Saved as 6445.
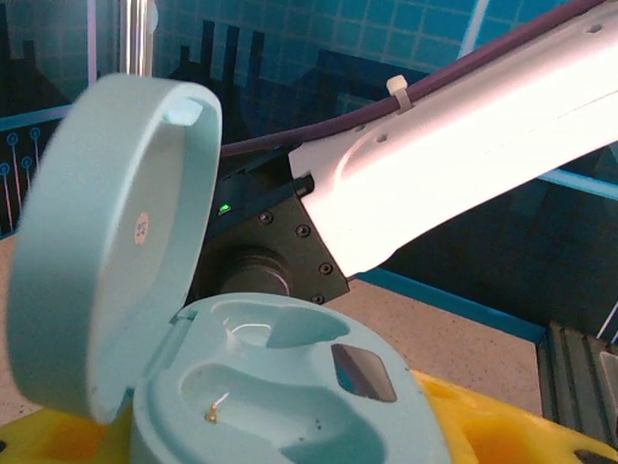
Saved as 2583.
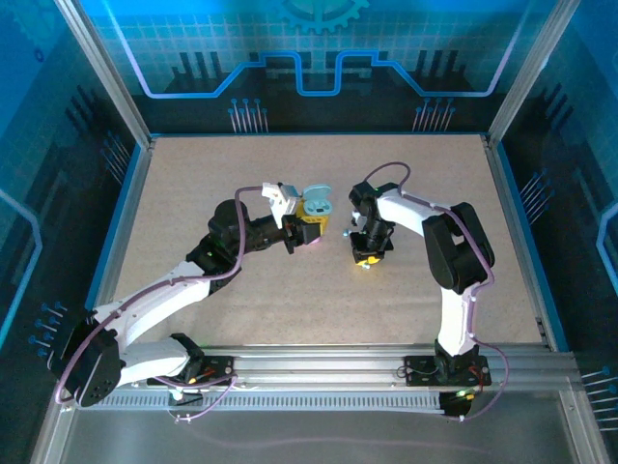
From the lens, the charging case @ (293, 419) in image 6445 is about 0.070m away.
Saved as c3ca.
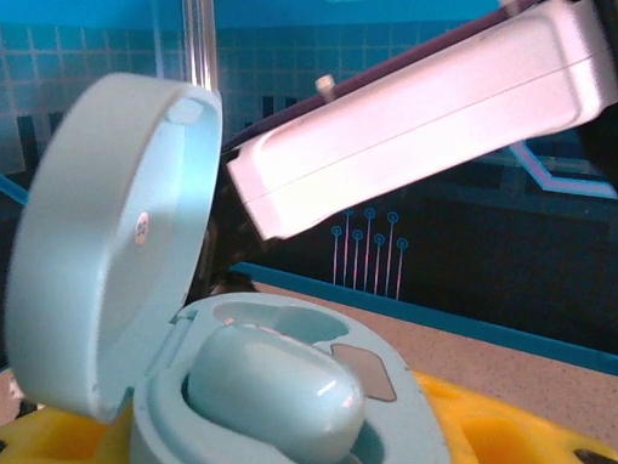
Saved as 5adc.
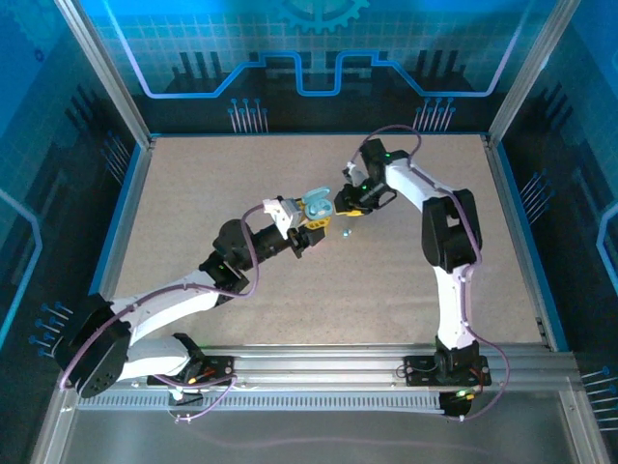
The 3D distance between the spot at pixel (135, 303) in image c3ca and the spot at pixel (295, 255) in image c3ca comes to 0.762m.
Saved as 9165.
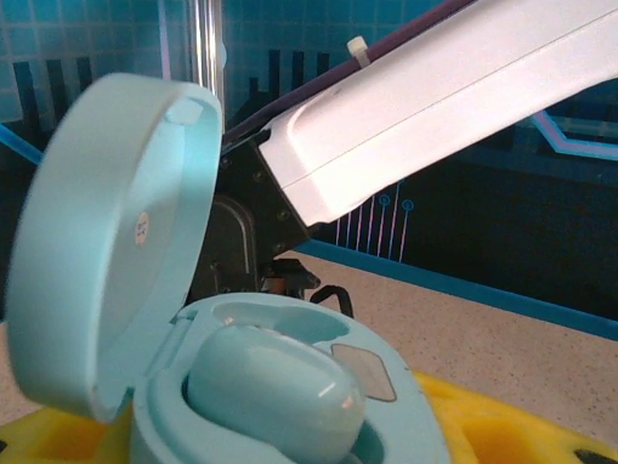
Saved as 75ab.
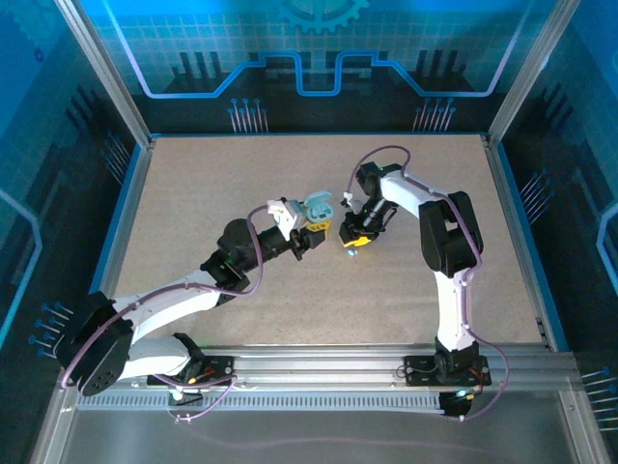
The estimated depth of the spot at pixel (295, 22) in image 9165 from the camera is 0.699m.
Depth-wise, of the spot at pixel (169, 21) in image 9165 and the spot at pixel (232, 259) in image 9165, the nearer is the spot at pixel (232, 259) in image 9165.
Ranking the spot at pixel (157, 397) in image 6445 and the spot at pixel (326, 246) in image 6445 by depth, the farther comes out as the spot at pixel (326, 246) in image 6445.
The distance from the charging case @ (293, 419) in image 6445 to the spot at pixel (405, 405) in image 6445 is 0.017m.
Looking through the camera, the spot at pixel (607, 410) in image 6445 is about 0.556m away.
